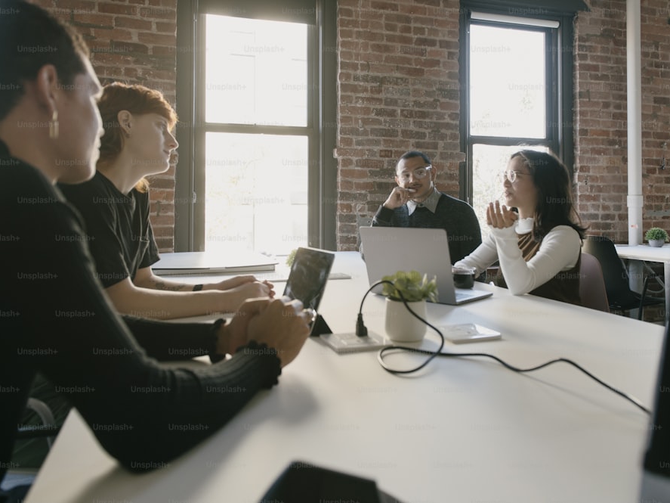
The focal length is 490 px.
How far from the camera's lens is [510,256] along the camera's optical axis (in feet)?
6.32

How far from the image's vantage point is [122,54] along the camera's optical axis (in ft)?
11.1

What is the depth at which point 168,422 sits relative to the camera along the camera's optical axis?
67cm

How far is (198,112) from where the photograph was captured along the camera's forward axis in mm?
3675

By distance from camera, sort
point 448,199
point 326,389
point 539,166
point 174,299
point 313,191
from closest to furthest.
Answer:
point 326,389 < point 174,299 < point 539,166 < point 448,199 < point 313,191

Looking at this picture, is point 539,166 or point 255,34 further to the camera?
point 255,34

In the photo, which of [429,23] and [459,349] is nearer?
[459,349]

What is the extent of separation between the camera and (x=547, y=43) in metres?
4.35

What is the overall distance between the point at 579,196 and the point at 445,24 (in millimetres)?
1861

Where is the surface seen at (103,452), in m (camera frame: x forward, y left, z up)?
(0.70, 0.33, -0.28)

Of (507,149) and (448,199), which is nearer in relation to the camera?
(448,199)

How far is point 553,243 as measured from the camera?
2030mm

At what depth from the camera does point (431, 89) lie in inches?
155

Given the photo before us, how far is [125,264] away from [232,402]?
853 millimetres

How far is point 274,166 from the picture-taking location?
3.83 metres

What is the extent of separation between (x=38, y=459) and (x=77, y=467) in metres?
0.82

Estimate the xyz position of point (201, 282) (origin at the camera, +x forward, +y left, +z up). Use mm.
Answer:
(2121, 575, -133)

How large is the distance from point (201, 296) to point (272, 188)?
7.81 ft

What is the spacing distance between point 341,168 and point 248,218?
2.66ft

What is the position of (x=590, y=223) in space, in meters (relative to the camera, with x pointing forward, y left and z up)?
(4.29, -2.24, 0.24)

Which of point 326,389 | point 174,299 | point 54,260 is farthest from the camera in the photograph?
point 174,299

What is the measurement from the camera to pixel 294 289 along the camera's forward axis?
1342mm

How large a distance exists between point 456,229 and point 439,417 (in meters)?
2.51
